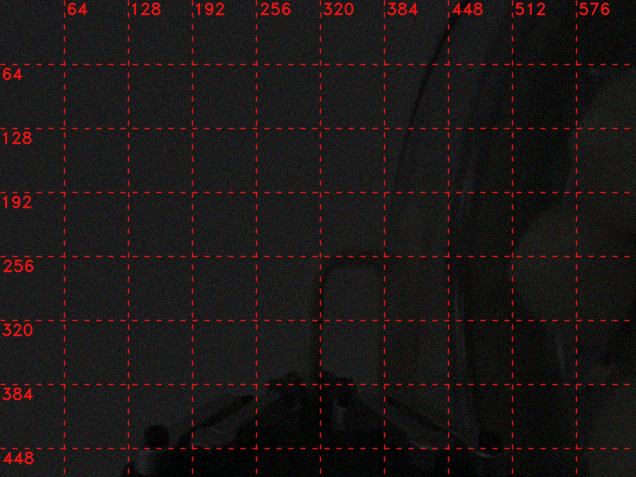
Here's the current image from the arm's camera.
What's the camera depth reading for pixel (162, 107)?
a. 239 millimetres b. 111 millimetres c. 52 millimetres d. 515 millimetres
d
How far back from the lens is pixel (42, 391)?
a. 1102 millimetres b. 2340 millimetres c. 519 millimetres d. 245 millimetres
c
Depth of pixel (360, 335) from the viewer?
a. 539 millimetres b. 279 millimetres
a
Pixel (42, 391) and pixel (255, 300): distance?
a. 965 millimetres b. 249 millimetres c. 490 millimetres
b
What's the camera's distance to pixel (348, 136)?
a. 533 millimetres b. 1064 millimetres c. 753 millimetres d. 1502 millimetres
a
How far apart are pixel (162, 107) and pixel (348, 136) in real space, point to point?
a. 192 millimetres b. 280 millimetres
a
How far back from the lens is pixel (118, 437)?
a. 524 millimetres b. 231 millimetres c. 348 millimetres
a
